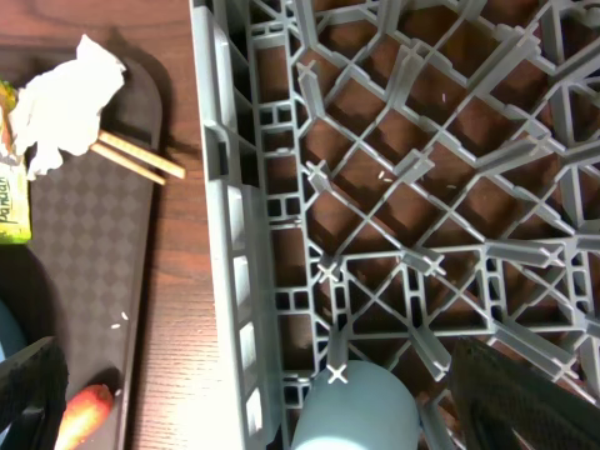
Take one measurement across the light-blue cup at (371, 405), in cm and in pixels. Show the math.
Real size ≈ 7.0 cm
Opposite edges: (303, 405), (416, 405)
Size in the image = 416 − 303 = 113 px
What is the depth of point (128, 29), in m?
0.335
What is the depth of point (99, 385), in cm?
32.3
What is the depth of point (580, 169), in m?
0.255
